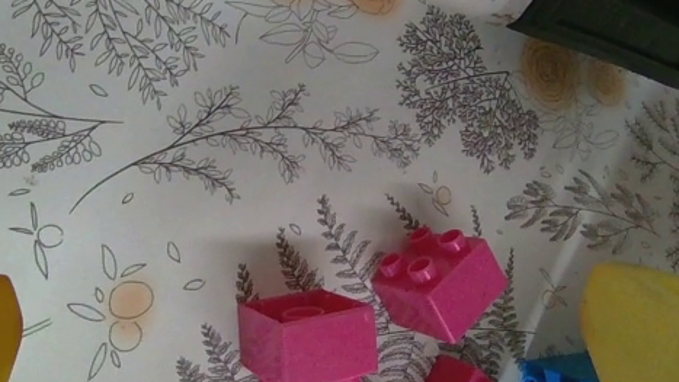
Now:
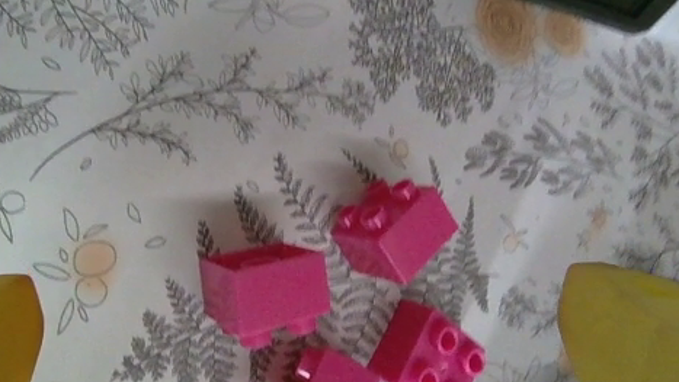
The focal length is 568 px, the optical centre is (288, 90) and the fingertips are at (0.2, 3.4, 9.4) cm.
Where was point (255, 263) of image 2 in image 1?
[299, 313]
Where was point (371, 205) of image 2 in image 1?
[417, 255]
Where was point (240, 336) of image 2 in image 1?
out of view
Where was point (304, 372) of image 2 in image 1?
out of view
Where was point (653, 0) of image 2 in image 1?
out of view
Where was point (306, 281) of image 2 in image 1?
[353, 336]
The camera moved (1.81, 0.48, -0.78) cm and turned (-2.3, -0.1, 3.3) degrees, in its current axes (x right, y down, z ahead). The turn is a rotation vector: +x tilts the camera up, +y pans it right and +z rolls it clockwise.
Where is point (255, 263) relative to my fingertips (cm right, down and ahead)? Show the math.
Same point in image 1: (299, 313)
Lens distortion: small
Corrected for the turn = (299, 313) rotated by (2.3, 0.1, -3.3) degrees = (312, 286)
Disparity in x = 312 - 255 = 57 px
Pixels from centre = 312 - 288 = 24 px
Depth = (focal length * move right - pixels from centre * move ahead) / disparity = (568 * 1.81 - 24 * (-0.78)) / 57 = (1028.08 - (-18.72)) / 57 = 1046.8 / 57 = 18.4 cm
Right of the camera = (x - centre x) * depth / focal length = (255 - 288) * 18.4 / 568 = -1.1 cm
Down from the camera = (y - centre y) * depth / focal length = (263 - 90) * 18.4 / 568 = 5.6 cm
From the fingertips = (right, down, depth) - fingertips = (-1.1, 5.6, 18.4) - (0.2, 3.4, 9.4) = (-1.3, 2.2, 9.0) cm
Is that point where the fingertips would close? no
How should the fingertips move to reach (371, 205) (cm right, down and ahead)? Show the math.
Same point in image 1: (417, 255)
Lens distortion: small
Corrected for the turn = (417, 255) rotated by (2.3, 0.1, -3.3) degrees = (425, 223)
Disparity in x = 425 - 371 = 54 px
Pixels from centre = 425 - 288 = 137 px
Depth = (focal length * move right - pixels from centre * move ahead) / disparity = (568 * 1.81 - 137 * (-0.78)) / 54 = (1028.08 - (-106.86)) / 54 = 1134.94 / 54 = 21.0 cm
Right of the camera = (x - centre x) * depth / focal length = (371 - 288) * 21.0 / 568 = 3.1 cm
Down from the camera = (y - centre y) * depth / focal length = (205 - 90) * 21.0 / 568 = 4.3 cm
From the fingertips = (right, down, depth) - fingertips = (3.1, 4.3, 21.0) - (0.2, 3.4, 9.4) = (2.9, 0.9, 11.6) cm
Is that point where the fingertips would close? no
